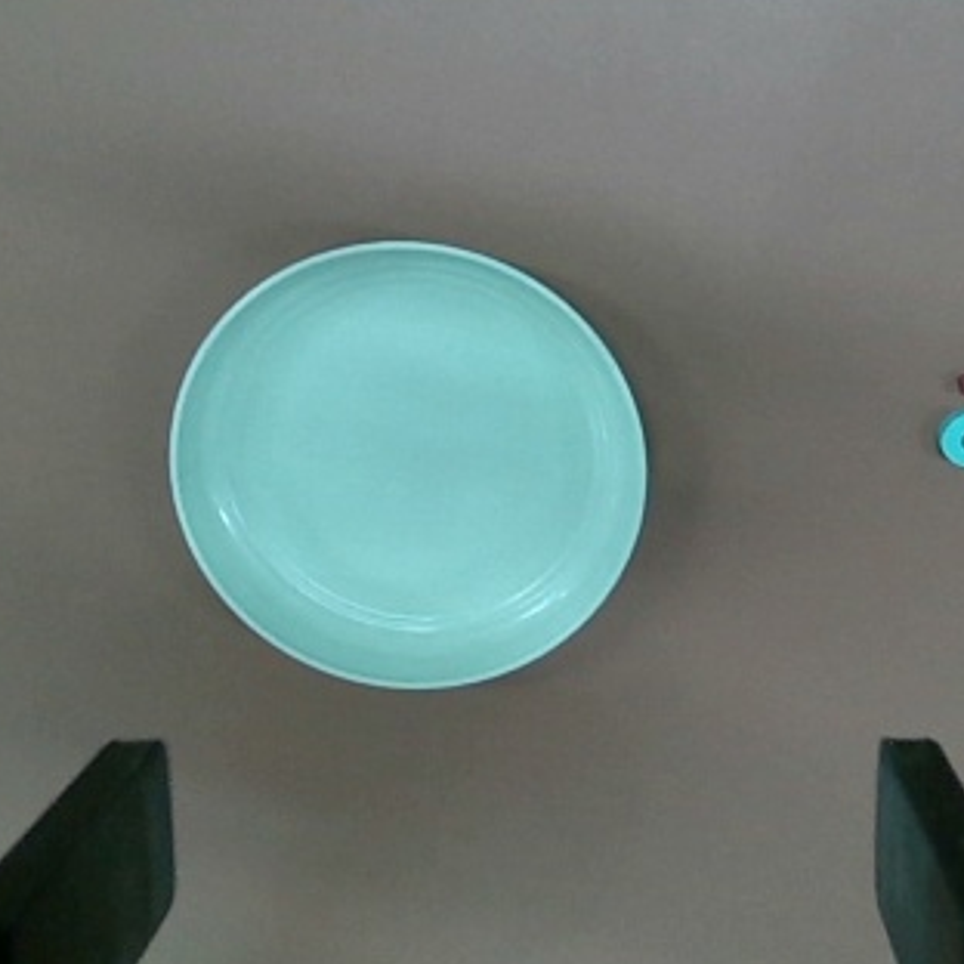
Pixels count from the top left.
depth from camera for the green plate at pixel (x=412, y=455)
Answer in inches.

20.3 inches.

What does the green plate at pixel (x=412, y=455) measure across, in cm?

19.7 centimetres.

